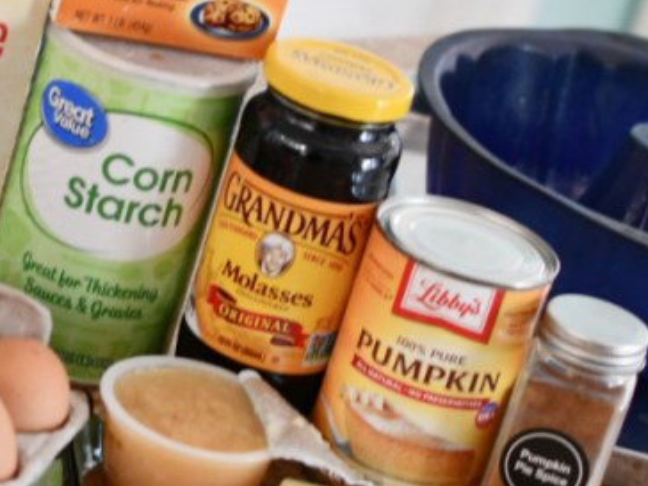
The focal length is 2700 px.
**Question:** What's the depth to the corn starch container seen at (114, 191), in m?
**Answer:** 1.11 metres

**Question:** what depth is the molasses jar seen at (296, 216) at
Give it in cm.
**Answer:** 110 centimetres

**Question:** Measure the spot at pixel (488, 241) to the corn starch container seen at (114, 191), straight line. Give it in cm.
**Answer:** 15 centimetres

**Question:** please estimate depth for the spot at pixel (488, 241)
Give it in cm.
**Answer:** 110 centimetres

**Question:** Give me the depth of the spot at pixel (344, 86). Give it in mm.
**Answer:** 1080 millimetres

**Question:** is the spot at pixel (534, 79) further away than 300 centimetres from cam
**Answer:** No

